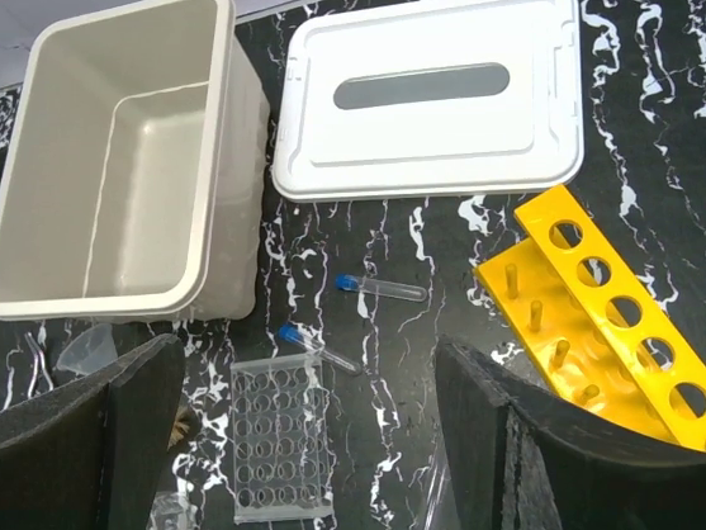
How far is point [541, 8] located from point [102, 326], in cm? 54.3 cm.
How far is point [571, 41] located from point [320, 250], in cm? 30.0 cm.
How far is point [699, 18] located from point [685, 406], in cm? 35.8 cm.
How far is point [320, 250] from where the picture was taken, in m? 0.533 m.
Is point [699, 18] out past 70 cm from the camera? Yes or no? No.
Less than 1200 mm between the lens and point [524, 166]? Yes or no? Yes.
